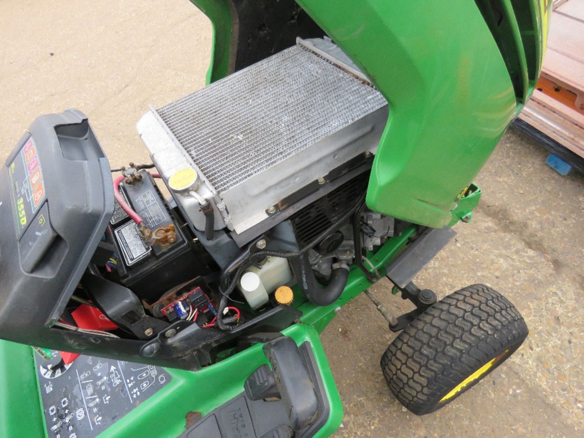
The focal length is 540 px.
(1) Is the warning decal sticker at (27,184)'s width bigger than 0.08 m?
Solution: no
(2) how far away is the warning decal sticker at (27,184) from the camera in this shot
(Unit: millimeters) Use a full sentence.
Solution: In camera coordinates, the warning decal sticker at (27,184) has a depth of 920 mm.
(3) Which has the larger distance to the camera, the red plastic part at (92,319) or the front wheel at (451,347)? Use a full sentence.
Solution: Of the red plastic part at (92,319) and the front wheel at (451,347), the one sitting further away is the front wheel.
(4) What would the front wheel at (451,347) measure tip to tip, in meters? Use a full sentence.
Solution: In real life, the front wheel at (451,347) is about 0.333 m long.
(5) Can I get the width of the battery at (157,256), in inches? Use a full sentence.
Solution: The real width of the battery at (157,256) is roughly 5.9 in.
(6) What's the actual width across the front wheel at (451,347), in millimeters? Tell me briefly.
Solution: Width-wise, the front wheel at (451,347) comes in at 196 mm.
